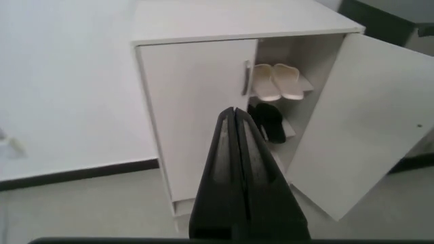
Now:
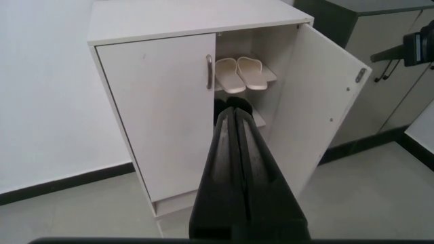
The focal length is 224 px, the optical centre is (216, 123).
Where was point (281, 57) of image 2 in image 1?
[321, 66]
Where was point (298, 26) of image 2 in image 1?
[344, 35]
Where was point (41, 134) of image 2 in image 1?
[77, 124]
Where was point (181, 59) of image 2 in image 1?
[219, 64]
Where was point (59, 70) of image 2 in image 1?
[99, 65]
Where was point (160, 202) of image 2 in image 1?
[180, 202]
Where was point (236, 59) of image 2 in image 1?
[272, 65]
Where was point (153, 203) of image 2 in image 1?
[174, 203]
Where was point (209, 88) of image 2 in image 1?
[243, 94]
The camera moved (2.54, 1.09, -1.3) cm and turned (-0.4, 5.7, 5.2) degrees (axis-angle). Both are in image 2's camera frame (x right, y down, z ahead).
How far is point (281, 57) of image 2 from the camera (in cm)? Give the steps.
Same point in image 1: (321, 66)
Lens distortion: small
Without the rotation = (321, 66) rotated by (0.4, -5.7, -5.2) degrees = (290, 59)
Disparity in x = 290 - 281 = 9 px, too small to triangulate
Estimated depth ~ 72.5 cm
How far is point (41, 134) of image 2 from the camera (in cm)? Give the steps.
Same point in image 1: (77, 124)
Lens distortion: small
Without the rotation = (77, 124) rotated by (0.4, -5.7, -5.2) degrees = (45, 137)
Disparity in x = 45 - 41 = 4 px, too small to triangulate
Estimated depth ~ 86.0 cm
